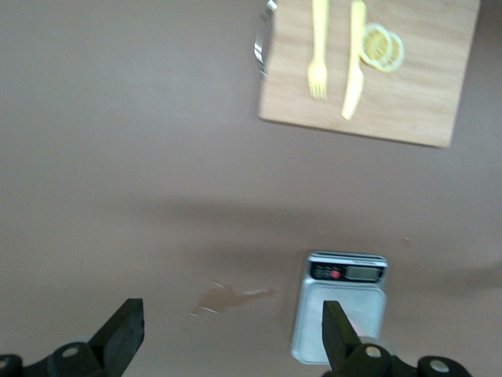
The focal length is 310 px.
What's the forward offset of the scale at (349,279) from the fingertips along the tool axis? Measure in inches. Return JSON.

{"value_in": 13.5}

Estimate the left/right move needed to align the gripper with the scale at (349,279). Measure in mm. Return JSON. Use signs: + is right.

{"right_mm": 173}

